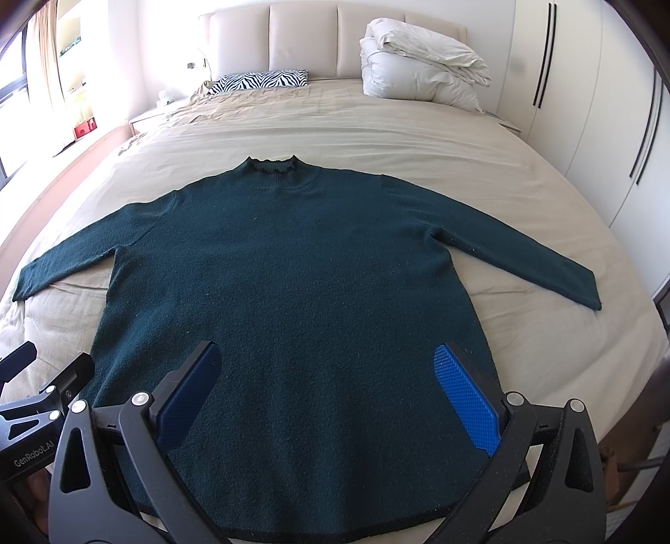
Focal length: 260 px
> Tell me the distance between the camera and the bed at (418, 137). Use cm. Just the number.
62.4
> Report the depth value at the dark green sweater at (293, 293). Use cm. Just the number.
27.3
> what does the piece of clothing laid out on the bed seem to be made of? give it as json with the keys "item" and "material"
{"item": "sweater", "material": "soft knit fabric"}
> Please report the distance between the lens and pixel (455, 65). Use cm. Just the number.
81.8
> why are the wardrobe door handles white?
they're not white, the wardrobe handles are black.
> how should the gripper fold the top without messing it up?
pinch the edges gently, fold the sleeves in first
